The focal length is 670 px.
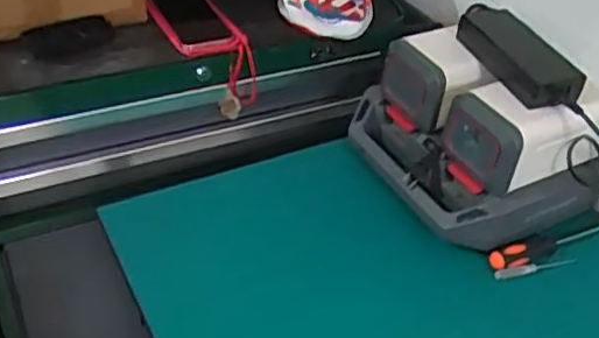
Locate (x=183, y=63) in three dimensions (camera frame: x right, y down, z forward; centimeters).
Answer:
(-14.6, -13.3, 84.7)

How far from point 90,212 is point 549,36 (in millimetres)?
674

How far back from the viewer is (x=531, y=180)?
0.802 metres

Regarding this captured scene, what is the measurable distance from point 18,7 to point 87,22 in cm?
9.9

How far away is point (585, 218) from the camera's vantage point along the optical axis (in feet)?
2.855

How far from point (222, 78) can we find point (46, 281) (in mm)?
376

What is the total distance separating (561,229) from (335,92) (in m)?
0.373

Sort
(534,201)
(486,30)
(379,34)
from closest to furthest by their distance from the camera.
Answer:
(534,201) → (486,30) → (379,34)

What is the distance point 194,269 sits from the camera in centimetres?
93.5

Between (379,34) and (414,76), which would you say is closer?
(414,76)

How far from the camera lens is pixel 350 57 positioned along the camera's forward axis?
3.258ft

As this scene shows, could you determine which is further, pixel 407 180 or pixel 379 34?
pixel 379 34

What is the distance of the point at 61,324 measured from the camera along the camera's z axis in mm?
1009

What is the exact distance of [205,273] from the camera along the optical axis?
0.940 meters

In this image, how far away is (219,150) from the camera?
981 millimetres

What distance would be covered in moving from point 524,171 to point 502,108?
0.254 ft

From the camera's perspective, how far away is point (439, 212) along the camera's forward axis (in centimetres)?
80.5

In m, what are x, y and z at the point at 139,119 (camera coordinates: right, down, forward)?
(-0.209, -0.065, 0.876)

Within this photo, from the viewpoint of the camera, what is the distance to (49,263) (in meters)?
0.905

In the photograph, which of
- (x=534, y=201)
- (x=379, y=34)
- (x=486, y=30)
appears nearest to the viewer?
(x=534, y=201)

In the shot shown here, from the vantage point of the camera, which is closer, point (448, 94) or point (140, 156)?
point (448, 94)

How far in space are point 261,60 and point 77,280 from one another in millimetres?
395

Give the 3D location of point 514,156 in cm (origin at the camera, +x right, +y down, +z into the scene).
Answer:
(24.1, -1.4, 75.9)
